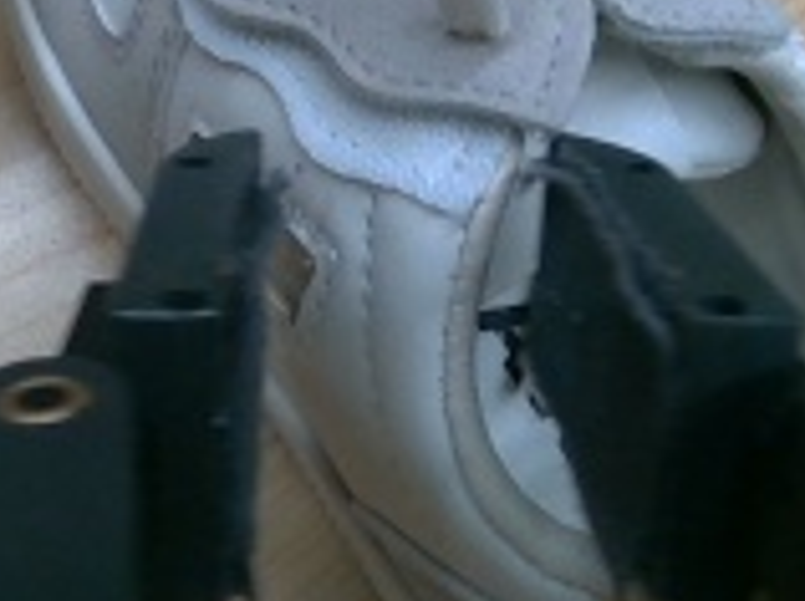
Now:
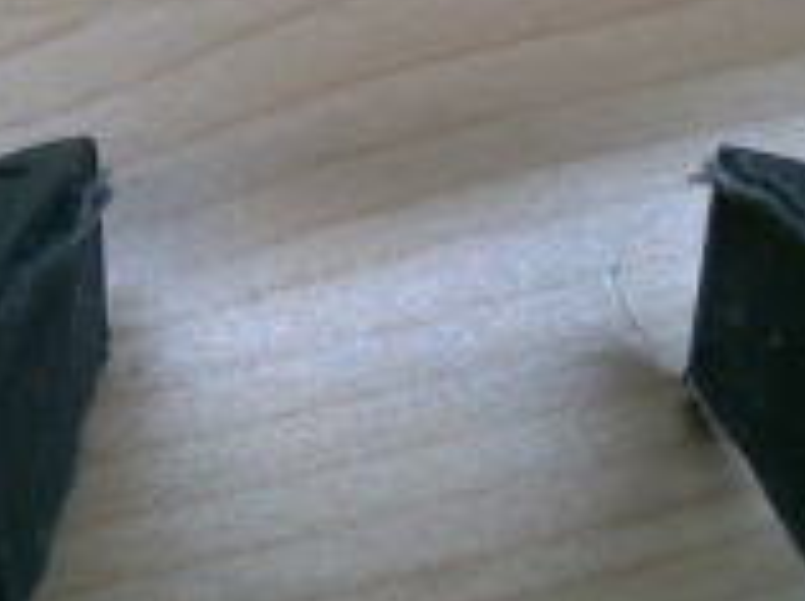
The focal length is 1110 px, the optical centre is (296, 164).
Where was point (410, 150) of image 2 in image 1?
out of view
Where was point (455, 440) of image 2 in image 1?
out of view
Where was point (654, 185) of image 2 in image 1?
out of view
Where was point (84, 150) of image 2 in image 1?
on the gripper
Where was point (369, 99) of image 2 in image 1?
out of view
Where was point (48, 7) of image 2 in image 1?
out of view
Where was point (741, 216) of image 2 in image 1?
on the gripper
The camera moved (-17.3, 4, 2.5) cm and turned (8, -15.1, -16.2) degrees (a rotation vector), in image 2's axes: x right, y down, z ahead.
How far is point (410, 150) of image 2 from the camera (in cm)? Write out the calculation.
Same point in image 1: out of view, so can't triangulate
Estimated depth ≈ 12.2 cm
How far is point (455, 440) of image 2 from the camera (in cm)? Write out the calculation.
Same point in image 1: out of view, so can't triangulate
Estimated depth ≈ 10.6 cm
